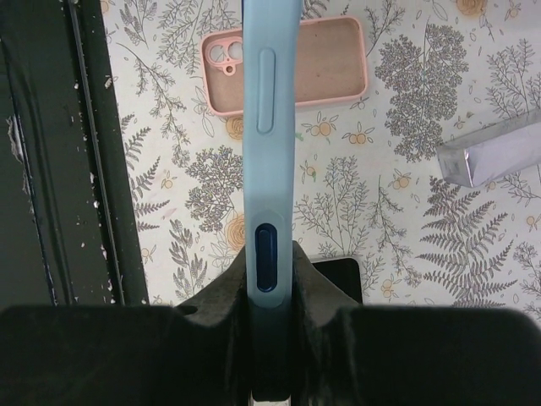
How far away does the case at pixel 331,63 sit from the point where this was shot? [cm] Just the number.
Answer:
31.1
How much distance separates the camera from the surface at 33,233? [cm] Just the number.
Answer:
32.3
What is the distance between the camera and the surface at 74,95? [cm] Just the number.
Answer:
31.3
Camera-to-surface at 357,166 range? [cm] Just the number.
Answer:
32.6
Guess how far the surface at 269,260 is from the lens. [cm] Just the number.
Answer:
8.4
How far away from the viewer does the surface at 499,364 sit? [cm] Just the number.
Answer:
3.0
